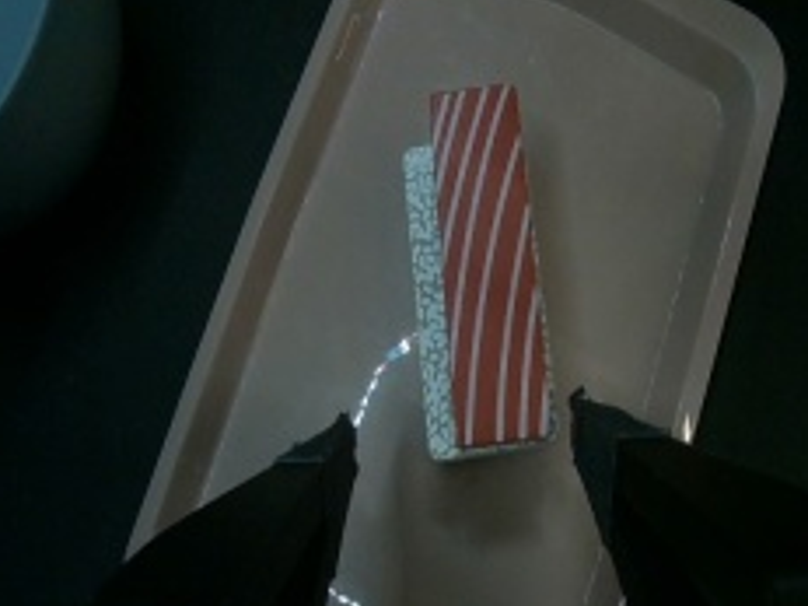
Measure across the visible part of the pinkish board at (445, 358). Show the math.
True size ~ 15.9 cm
Edges: (221, 290), (692, 433)
Apparent size = sqrt((692 - 221)**2 + (433 - 290)**2) = 492 px
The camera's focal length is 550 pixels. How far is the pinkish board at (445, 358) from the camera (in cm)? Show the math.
Distance from the camera = focal length * true size / apparent size = 550 * 15.9 / 492 = 17.8 cm
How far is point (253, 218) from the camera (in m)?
0.190
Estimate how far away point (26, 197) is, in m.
0.176
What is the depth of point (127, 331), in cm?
19.8
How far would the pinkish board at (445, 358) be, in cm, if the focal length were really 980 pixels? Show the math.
Distance from the camera = focal length * true size / apparent size = 980 * 15.9 / 492 = 31.7 cm
